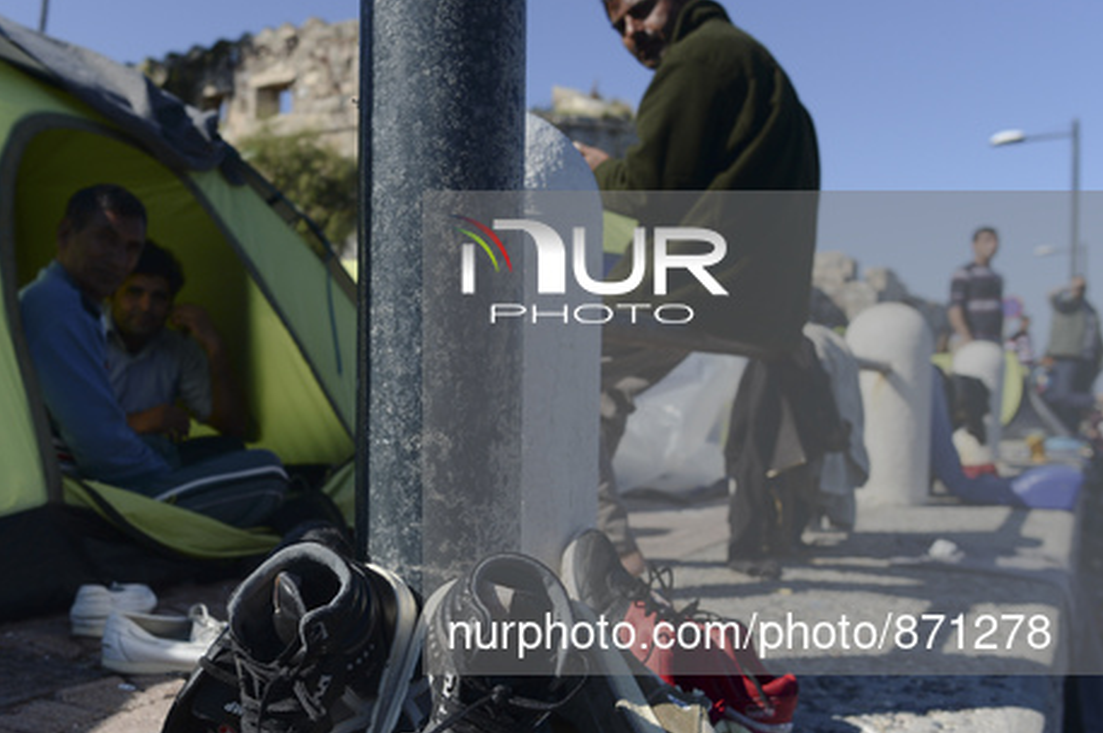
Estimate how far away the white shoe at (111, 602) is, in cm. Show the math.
Edges: (69, 610), (155, 609)
True size parallel to the image plane: about 22.4 cm
Apparent size = sqrt((155 - 69)^2 + (610 - 609)^2) = 86 px
Focal length: about 1080 px
Depth = focal length * true size / apparent size = 1080 * 22.4 / 86 = 281.3 cm
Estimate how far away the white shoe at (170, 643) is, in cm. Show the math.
Edges: (101, 640), (224, 627)
True size parallel to the image plane: about 27.9 cm
Apparent size = sqrt((224 - 101)^2 + (640 - 627)^2) = 124 px
Depth = focal length * true size / apparent size = 1080 * 27.9 / 124 = 243.0 cm
